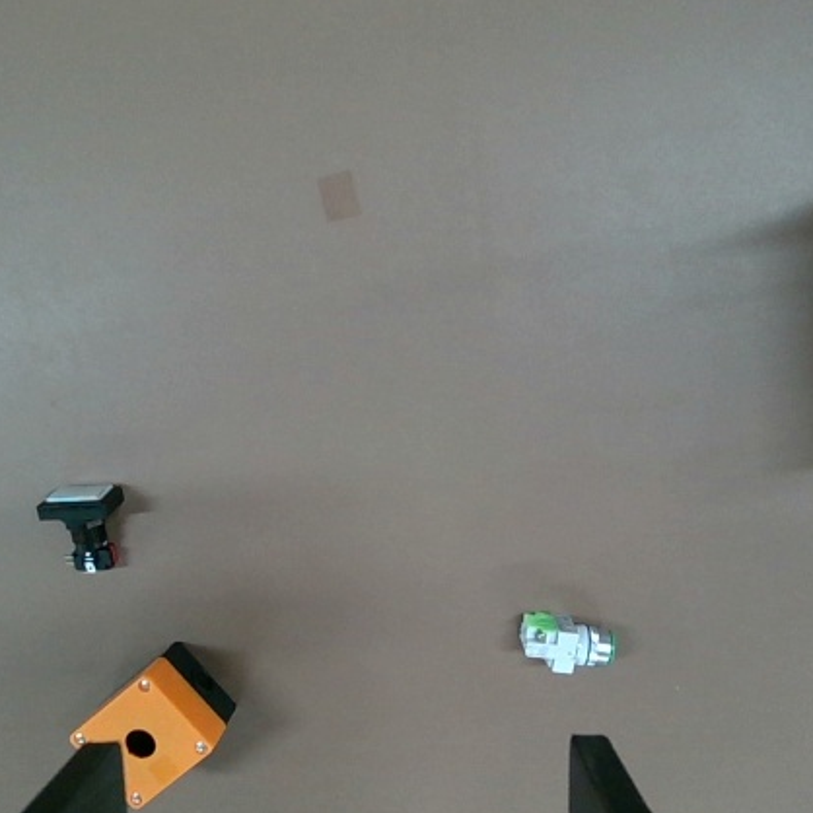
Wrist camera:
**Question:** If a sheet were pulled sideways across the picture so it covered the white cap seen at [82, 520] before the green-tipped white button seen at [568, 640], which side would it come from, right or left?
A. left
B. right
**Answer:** A.

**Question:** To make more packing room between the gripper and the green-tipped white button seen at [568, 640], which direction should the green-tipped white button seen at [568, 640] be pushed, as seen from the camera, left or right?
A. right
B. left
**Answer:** A.

